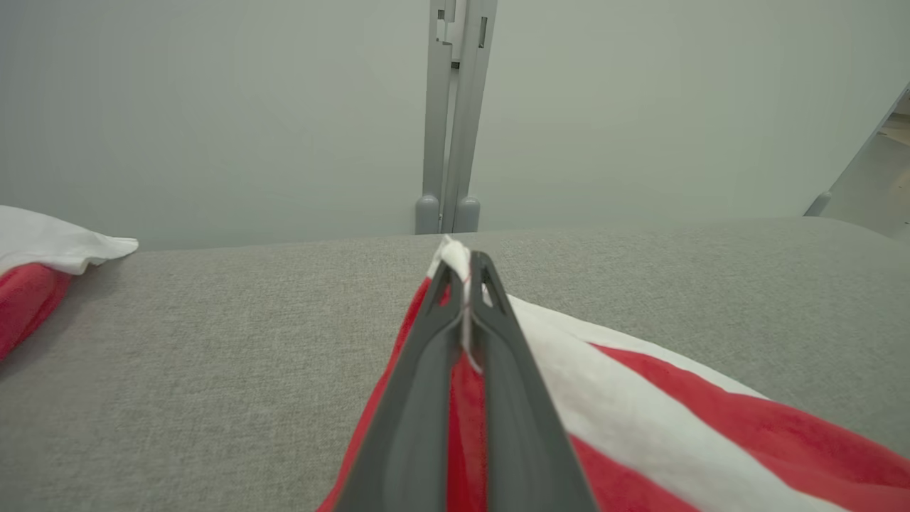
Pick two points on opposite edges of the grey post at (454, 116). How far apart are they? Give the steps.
Real span ≈ 7.9 cm
Endpoints: (425, 115), (479, 118)
Apparent span = √((479 − 425)² + (118 − 115)²) = 54 px
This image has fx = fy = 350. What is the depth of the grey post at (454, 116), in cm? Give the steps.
Depth = focal length × real span ÷ apparent span = 350 × 7.9 ÷ 54 = 51.2 cm
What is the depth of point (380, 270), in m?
0.24
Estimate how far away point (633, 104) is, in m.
0.54
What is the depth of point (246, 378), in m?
0.16
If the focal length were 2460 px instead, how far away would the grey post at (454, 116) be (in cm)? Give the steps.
Depth = focal length × real span ÷ apparent span = 2460 × 7.9 ÷ 54 = 359.9 cm
